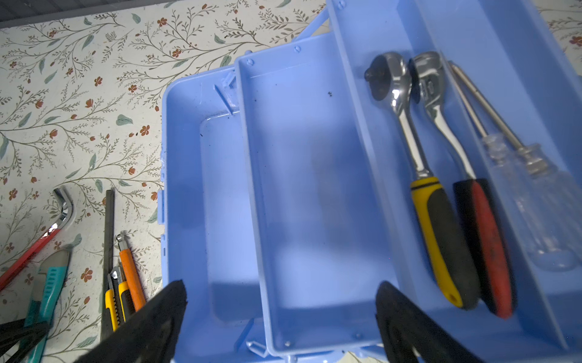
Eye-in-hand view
If a reach ended at the yellow handle @ (451,261) instead of the teal utility knife @ (49,280), which way must the arm go to fix it, right or left?
Left.
Sweeping right in the camera image, does the gripper travel toward or away from the yellow handle @ (451,261)?
Toward.
To push the teal utility knife @ (49,280) off the nearer of the photo's left and right edges, which side of it do I poke, right or left?
Right.
